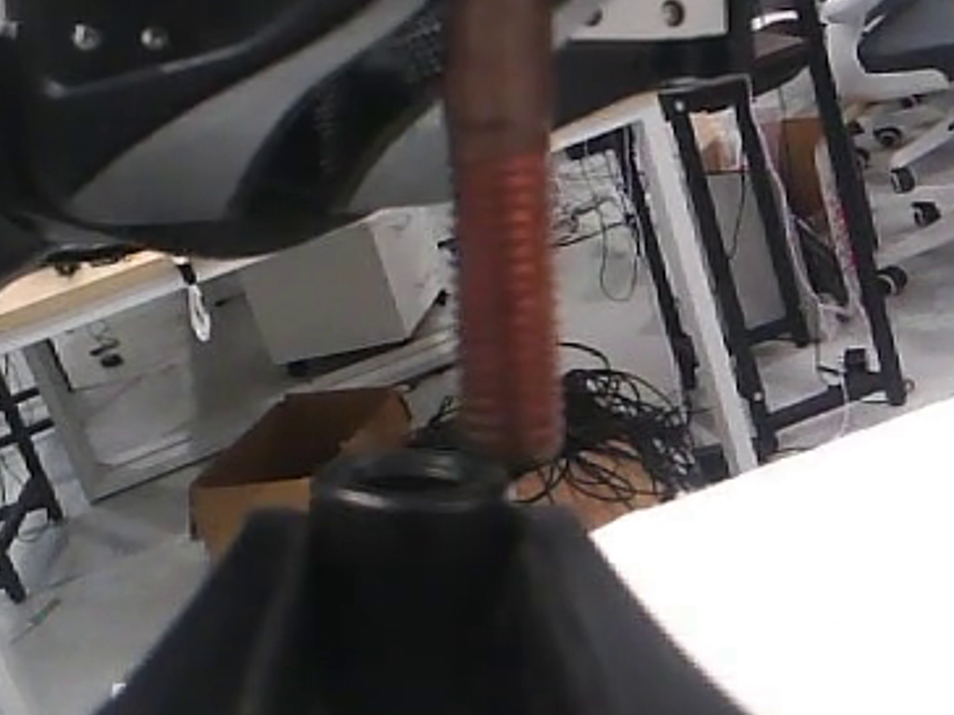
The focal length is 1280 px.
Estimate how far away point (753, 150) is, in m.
2.419
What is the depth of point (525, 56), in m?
0.110
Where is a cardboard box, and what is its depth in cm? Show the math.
Location: (266, 470)
Opposite edges: (192, 518), (393, 391)
Span in the image = √((393 − 192)² + (518 − 391)²) = 238 px
Real span ≈ 42.2 cm
Distance = focal length × real span / span in the image = 1280 × 42.2 / 238 = 227.0 cm
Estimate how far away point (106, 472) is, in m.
3.068
